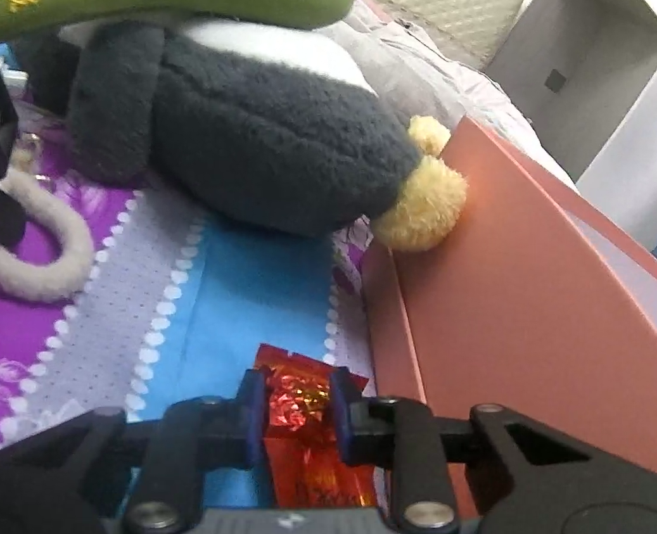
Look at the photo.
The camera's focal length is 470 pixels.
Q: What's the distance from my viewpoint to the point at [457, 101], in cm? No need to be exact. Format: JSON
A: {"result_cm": 54}
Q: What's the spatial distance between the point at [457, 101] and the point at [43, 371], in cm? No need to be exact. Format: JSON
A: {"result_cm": 54}
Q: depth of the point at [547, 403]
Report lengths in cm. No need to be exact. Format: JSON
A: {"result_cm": 13}
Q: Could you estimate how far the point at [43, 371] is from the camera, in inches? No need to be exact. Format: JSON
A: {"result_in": 5}
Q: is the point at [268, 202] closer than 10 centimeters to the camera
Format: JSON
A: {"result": false}
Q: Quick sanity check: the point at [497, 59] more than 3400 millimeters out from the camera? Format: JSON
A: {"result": false}
